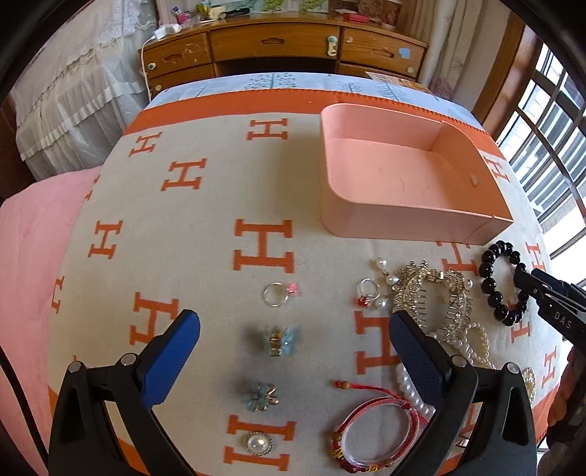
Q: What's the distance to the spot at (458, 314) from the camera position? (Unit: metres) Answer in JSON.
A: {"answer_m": 0.132}
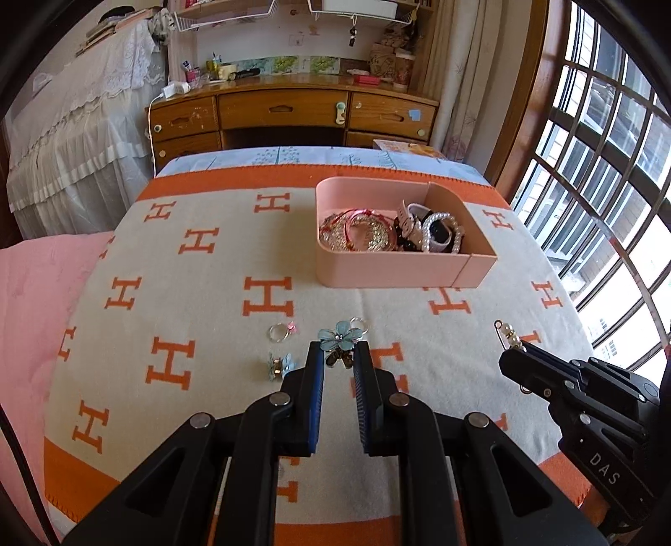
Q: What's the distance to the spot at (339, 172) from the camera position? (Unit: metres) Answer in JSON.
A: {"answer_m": 0.381}
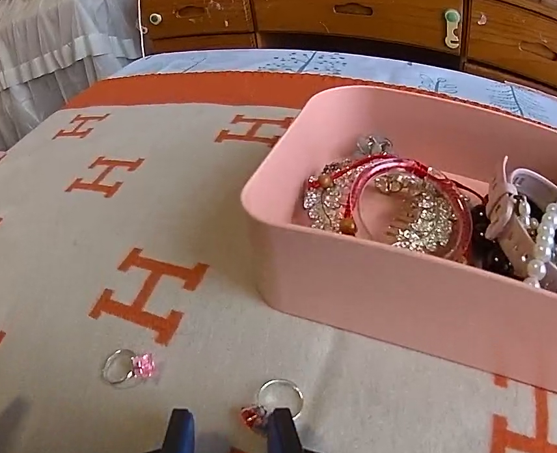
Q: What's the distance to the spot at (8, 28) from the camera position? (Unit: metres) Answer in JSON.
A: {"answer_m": 1.039}
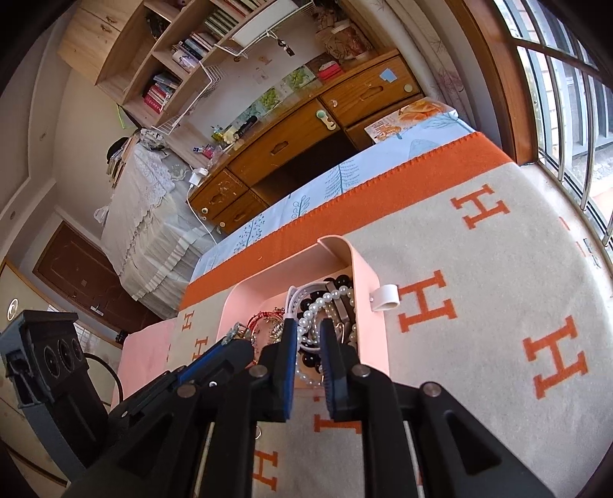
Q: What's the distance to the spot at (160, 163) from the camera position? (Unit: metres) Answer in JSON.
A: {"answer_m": 1.054}
